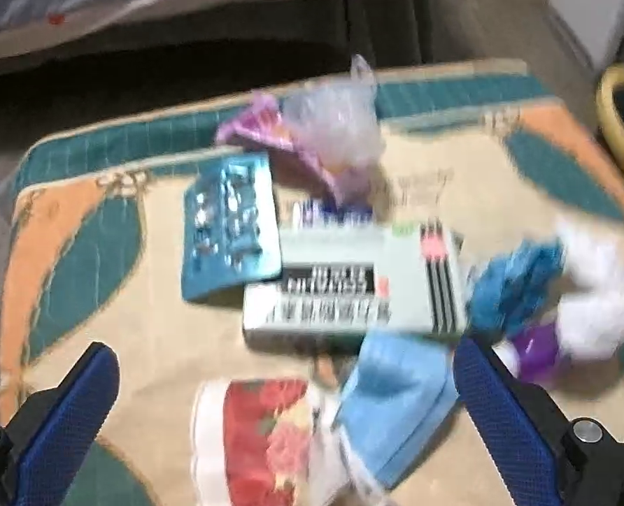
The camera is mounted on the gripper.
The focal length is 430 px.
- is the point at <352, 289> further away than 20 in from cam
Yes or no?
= no
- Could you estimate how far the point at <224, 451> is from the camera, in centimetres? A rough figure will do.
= 19
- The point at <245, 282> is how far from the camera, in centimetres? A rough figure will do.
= 25
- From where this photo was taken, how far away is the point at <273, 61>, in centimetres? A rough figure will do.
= 78
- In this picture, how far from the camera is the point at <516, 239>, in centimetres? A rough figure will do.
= 29
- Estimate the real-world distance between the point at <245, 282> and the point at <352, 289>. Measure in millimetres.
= 62
